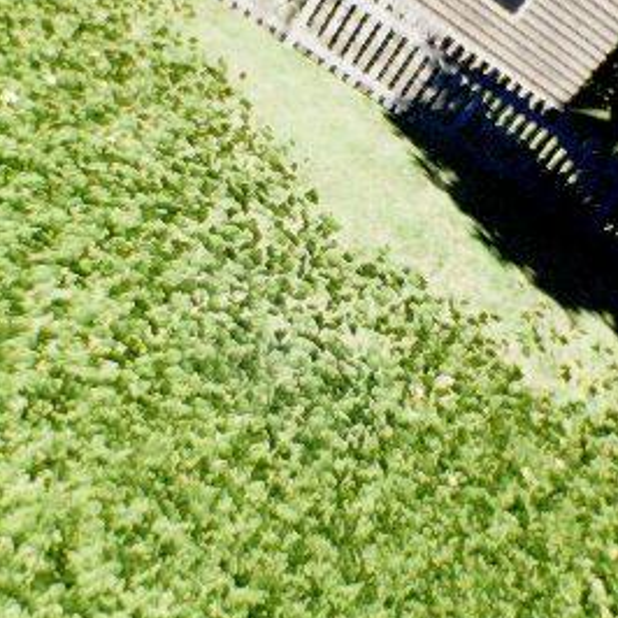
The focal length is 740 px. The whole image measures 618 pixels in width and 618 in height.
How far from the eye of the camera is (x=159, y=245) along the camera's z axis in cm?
501

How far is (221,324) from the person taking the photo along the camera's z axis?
479 cm

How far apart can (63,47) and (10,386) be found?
3.67m

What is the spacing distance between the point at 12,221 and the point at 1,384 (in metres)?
1.15

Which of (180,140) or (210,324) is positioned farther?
(180,140)

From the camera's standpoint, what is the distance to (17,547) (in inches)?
127

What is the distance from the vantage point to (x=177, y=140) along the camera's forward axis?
243 inches

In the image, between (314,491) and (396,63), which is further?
(396,63)

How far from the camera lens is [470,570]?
4440mm

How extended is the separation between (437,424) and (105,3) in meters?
5.18

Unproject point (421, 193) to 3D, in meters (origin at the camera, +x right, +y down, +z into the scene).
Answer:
(1.30, -1.34, 8.29)

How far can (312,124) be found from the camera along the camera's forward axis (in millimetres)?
7982

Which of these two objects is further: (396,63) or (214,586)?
(396,63)

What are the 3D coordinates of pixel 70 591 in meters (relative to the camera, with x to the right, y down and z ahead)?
(-0.92, 1.08, 3.18)

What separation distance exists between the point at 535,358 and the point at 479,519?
252 centimetres

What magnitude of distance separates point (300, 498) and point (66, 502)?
1.23m

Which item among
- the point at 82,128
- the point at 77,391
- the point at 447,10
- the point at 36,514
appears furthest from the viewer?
the point at 447,10

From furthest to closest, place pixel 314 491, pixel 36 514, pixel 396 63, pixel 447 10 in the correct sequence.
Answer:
pixel 447 10 → pixel 396 63 → pixel 314 491 → pixel 36 514

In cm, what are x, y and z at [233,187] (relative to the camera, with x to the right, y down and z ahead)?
(-59, -101, 599)

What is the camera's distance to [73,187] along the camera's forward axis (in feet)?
16.2

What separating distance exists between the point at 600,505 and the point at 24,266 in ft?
14.4

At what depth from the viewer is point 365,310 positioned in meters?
5.82

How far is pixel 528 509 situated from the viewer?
519cm
